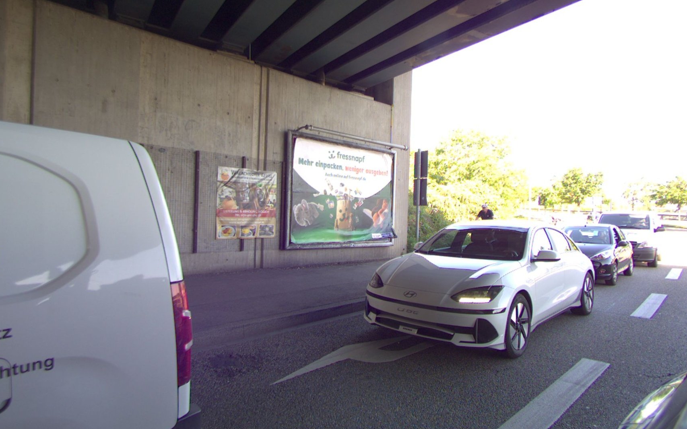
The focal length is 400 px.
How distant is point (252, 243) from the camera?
8.93 meters

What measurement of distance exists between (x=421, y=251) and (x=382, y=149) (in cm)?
624

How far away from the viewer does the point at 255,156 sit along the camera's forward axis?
29.3ft

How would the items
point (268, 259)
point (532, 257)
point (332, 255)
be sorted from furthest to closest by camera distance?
point (332, 255) > point (268, 259) > point (532, 257)

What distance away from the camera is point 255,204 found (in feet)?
29.0

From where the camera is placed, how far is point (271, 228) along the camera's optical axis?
9.18m

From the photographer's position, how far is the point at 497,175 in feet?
176

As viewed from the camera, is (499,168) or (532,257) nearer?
(532,257)

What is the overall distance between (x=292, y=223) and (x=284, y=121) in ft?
7.68

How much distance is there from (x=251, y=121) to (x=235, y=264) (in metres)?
3.06

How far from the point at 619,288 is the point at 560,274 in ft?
15.2

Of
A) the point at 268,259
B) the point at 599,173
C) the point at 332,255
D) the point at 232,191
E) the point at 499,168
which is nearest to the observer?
the point at 232,191

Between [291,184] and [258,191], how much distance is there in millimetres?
844

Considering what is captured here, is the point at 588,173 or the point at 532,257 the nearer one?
the point at 532,257

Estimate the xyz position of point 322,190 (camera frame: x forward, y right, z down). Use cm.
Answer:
(1007, -55, -58)

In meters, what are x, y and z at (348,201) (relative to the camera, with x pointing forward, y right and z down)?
(10.66, 0.13, -0.34)

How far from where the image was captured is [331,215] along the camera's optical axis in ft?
33.6

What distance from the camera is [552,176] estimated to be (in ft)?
211

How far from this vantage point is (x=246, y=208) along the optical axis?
870cm

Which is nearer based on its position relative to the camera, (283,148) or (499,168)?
(283,148)

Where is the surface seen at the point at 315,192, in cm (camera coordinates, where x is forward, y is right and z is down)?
(994, -71, -52)

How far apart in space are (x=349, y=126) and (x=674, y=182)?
224 ft

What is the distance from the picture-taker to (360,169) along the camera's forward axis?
36.0 feet
